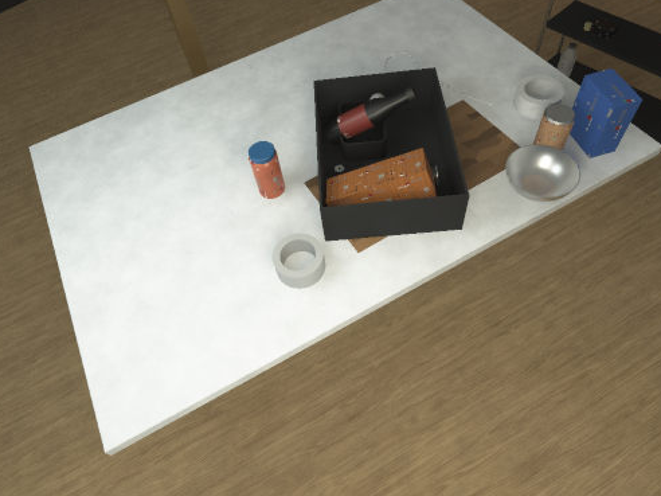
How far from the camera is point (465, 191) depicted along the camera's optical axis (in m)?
1.026

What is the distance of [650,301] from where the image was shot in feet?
5.738

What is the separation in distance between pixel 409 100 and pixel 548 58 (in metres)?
1.646

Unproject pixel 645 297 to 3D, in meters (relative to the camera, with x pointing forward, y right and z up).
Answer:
(1.758, 1.057, -0.165)

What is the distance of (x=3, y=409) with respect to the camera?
1733 millimetres

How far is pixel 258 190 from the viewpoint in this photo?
3.955 feet

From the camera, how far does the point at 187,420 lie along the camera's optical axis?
166.5cm

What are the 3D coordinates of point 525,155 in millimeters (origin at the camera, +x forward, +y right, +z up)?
(1170, 447, 213)

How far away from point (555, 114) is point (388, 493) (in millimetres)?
1117

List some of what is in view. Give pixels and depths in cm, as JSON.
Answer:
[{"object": "box", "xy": [384, 182], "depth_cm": 104.7}, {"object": "can", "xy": [555, 125], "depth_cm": 110.5}, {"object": "bottle", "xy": [366, 116], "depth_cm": 118.3}]

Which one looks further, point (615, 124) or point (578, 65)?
point (578, 65)

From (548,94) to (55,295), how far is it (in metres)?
1.843

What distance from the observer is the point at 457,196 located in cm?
102.0

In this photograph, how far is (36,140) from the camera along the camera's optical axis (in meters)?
2.440

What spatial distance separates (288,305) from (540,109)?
77.9 centimetres

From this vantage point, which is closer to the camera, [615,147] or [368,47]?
[615,147]

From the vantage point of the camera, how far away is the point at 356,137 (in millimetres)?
1285

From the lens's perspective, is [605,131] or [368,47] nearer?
[605,131]
